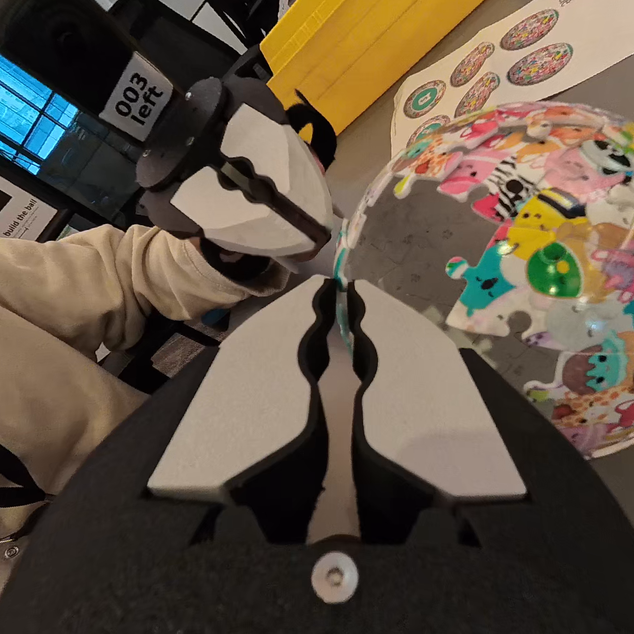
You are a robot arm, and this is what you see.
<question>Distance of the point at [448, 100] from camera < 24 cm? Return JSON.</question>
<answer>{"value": false}</answer>
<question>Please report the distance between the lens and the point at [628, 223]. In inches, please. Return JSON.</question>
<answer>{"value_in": 3.2}</answer>
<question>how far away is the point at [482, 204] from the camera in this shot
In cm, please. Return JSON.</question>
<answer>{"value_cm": 9.4}</answer>
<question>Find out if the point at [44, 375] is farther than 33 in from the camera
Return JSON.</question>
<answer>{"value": false}</answer>
